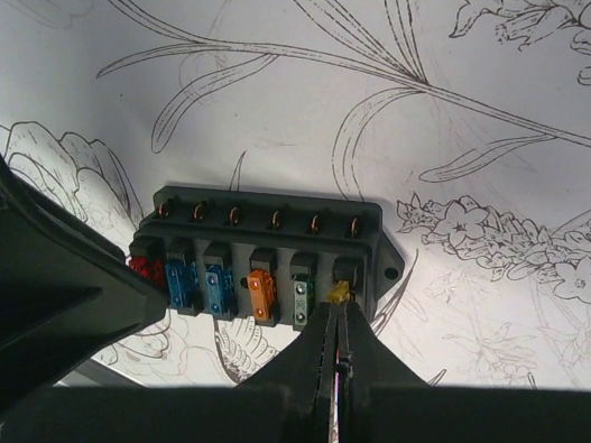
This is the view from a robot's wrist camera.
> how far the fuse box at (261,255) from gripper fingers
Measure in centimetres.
3.2 cm
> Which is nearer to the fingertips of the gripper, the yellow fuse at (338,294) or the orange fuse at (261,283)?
The yellow fuse
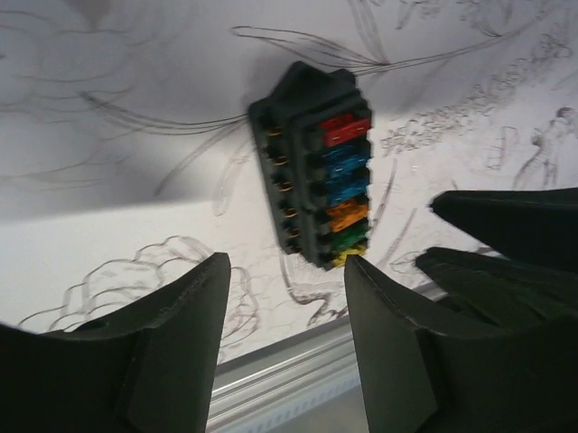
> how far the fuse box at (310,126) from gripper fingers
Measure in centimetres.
5.7 cm
